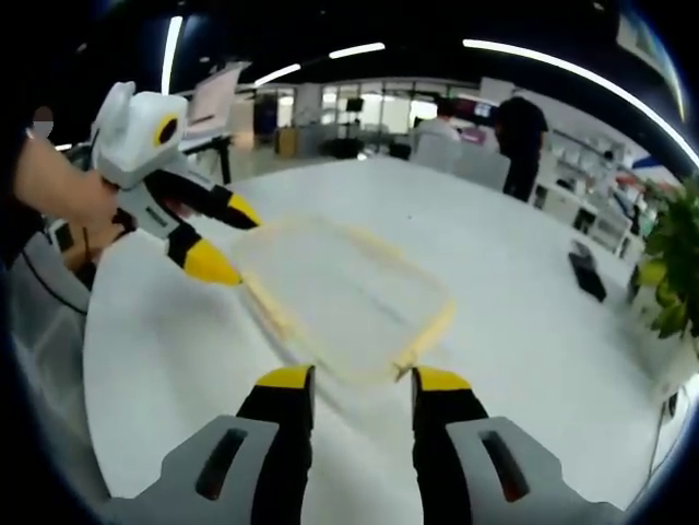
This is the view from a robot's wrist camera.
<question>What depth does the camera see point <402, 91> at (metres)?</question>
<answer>4.242 m from the camera.</answer>
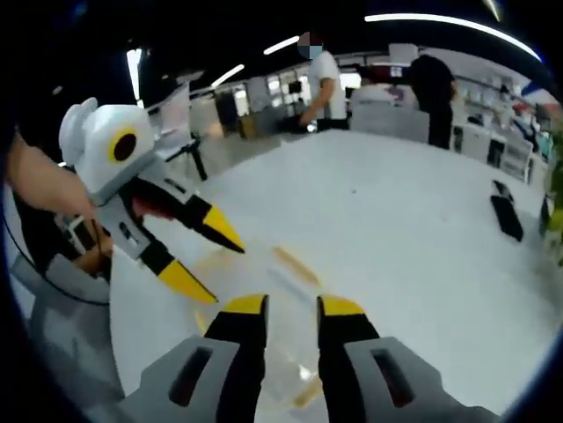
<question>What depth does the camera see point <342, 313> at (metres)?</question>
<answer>0.084 m from the camera.</answer>
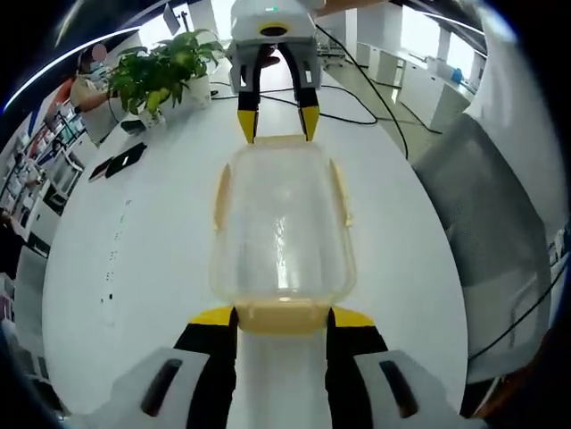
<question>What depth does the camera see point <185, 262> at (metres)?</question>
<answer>0.240 m from the camera.</answer>
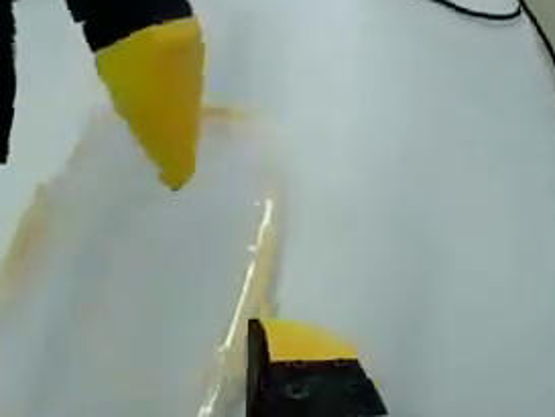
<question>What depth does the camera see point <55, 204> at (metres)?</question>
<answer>0.259 m from the camera.</answer>
